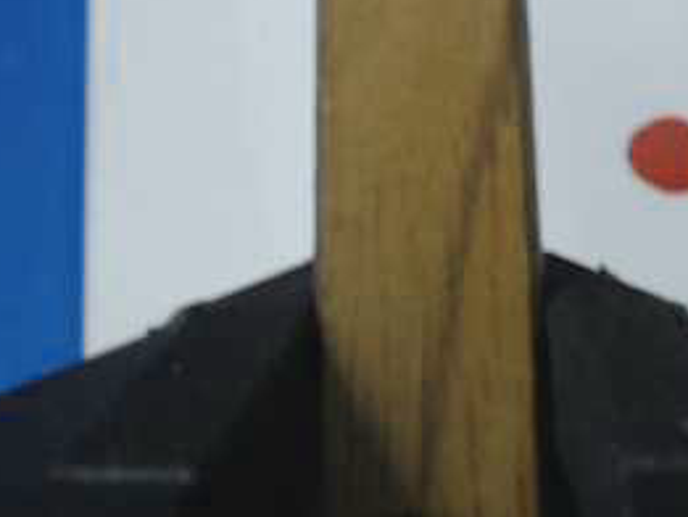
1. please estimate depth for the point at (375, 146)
12.7 cm
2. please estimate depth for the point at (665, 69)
33.4 cm
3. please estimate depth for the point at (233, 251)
33.3 cm
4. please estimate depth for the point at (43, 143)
33.8 cm
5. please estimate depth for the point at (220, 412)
9.2 cm
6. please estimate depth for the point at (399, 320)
12.4 cm
